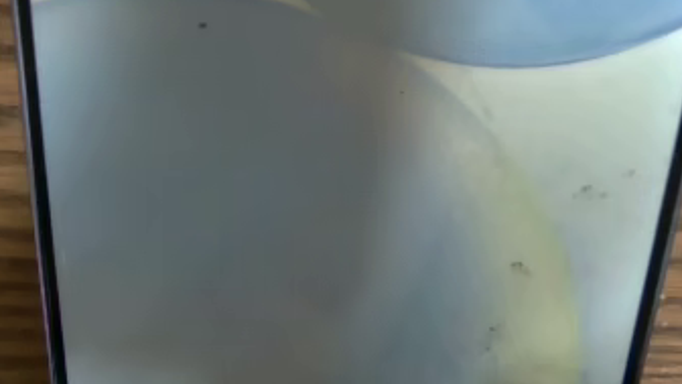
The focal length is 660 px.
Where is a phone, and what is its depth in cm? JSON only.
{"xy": [366, 43], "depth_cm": 6.7}
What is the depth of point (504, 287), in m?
0.08
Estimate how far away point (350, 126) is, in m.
0.07
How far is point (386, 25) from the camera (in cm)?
6.6
